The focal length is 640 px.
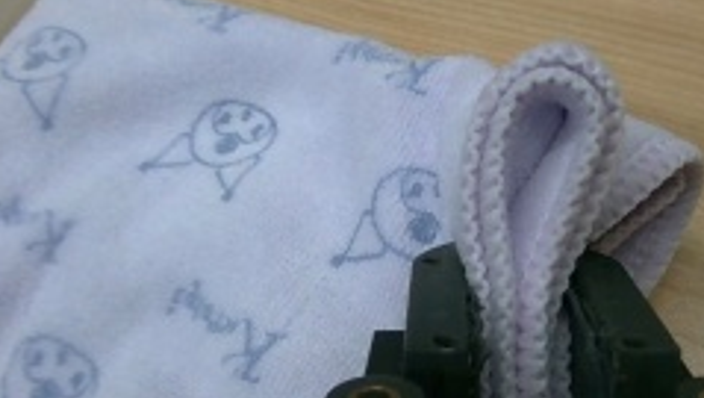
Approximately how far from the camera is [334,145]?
106mm

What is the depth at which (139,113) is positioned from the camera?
0.14 metres

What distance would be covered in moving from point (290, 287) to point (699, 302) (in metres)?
0.07

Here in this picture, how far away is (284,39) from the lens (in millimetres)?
133

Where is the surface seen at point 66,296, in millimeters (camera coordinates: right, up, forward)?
(-46, -16, 113)

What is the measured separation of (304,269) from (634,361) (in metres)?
0.05

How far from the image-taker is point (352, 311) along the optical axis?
0.09 metres

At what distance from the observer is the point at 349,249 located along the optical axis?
94 millimetres

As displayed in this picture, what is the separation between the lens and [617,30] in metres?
0.15

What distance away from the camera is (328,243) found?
0.10 metres

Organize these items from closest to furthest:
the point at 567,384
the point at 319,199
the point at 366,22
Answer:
the point at 567,384 → the point at 319,199 → the point at 366,22

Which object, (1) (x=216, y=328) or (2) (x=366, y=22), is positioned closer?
(1) (x=216, y=328)

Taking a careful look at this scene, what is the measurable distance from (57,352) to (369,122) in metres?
0.06

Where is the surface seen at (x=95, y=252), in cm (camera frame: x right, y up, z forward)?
(-4.3, -0.9, 11.7)

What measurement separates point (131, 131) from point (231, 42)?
27 mm

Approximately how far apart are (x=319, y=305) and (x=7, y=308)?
2.39 inches

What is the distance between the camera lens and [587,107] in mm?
82

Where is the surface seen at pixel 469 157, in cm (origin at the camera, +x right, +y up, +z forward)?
(1.6, 0.6, 8.8)

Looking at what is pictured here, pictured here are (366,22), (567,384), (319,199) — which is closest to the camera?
(567,384)

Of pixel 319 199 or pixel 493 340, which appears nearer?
pixel 493 340

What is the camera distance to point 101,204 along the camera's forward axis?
0.12m

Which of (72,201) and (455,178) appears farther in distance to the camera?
(72,201)

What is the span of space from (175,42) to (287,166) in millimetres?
56
